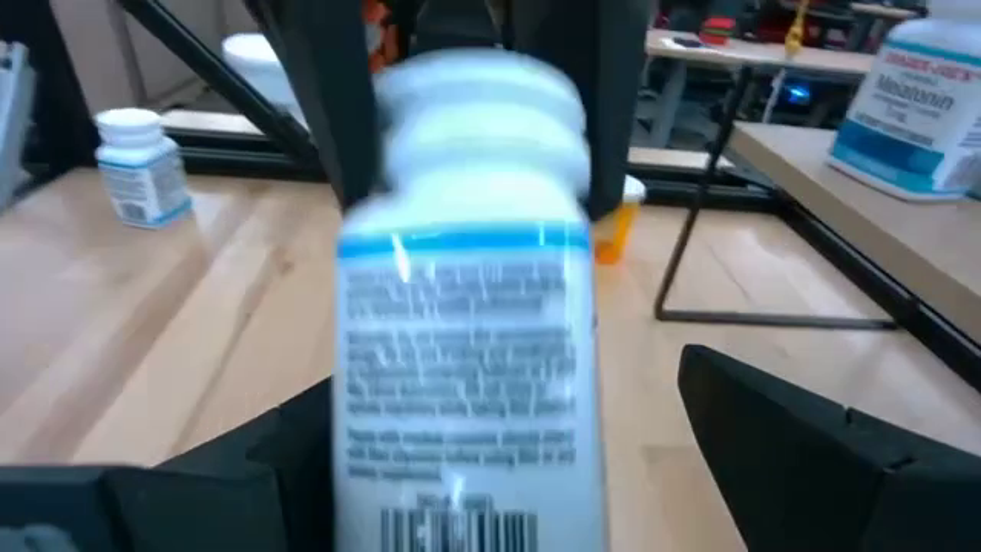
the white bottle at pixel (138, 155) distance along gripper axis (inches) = 11.0
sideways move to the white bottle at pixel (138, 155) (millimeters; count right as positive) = -275
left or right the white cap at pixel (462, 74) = left
